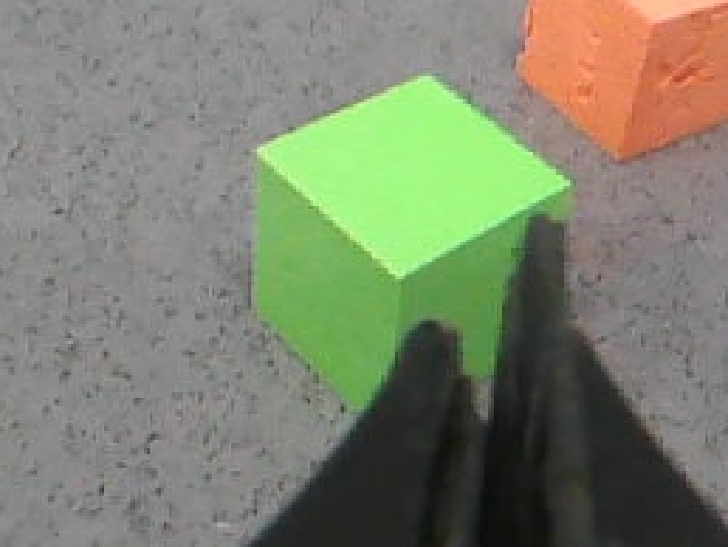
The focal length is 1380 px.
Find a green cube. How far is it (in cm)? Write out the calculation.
Pixel: (393, 207)
Edge pixels: (303, 353), (484, 115)
Size in the image = √((484 - 303)² + (353 - 115)²) = 299 px
Physical size ≈ 8.1 cm
Depth = focal length · physical size / size in the image = 1380 · 8.1 / 299 = 37.4 cm
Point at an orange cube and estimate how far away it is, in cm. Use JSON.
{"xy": [653, 15], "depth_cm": 43.4}
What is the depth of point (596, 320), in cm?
41.1
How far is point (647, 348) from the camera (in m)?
0.404
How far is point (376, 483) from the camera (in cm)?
9.5
